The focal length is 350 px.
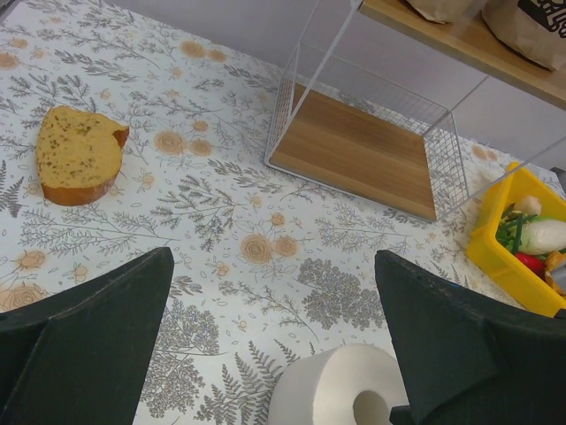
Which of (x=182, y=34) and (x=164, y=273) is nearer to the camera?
(x=164, y=273)

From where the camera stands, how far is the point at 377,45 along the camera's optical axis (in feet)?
1.97

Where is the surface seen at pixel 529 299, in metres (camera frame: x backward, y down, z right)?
(-0.537, 0.131, 0.397)

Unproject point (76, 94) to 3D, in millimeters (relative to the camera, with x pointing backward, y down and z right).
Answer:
(-440, -156, -256)

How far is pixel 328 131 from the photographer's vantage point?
565 mm

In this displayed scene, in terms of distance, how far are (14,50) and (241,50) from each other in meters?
0.33

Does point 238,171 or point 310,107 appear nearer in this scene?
point 238,171

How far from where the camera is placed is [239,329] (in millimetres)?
374

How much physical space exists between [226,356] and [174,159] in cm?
24.8

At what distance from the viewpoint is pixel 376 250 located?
49.9cm

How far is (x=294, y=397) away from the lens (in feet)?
0.98

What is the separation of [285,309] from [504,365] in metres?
0.35

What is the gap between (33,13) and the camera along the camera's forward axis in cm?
47.7

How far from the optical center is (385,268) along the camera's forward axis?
0.14 metres

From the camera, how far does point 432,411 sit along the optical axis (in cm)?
9.6

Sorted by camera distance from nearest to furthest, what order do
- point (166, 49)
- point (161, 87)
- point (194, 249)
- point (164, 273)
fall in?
point (164, 273)
point (194, 249)
point (161, 87)
point (166, 49)

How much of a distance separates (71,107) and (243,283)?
0.31m

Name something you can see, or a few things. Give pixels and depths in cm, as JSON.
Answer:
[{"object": "roll", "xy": [332, 388], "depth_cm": 27.8}]
